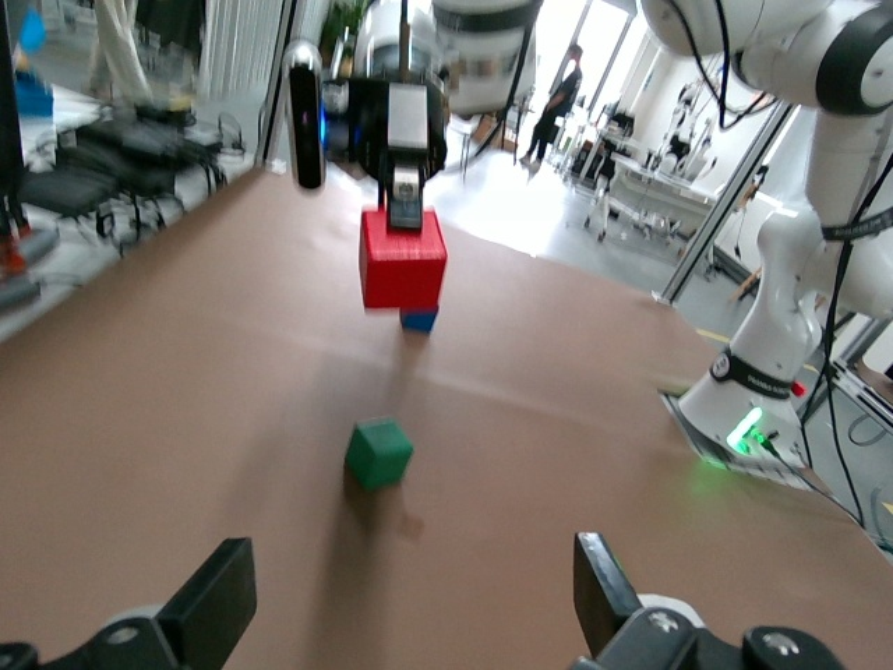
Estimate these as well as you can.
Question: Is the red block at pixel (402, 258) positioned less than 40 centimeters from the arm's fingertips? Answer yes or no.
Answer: yes

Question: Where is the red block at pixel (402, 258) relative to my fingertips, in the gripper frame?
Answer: 1.9 centimeters to the left, 9.7 centimeters up, 17.1 centimeters forward

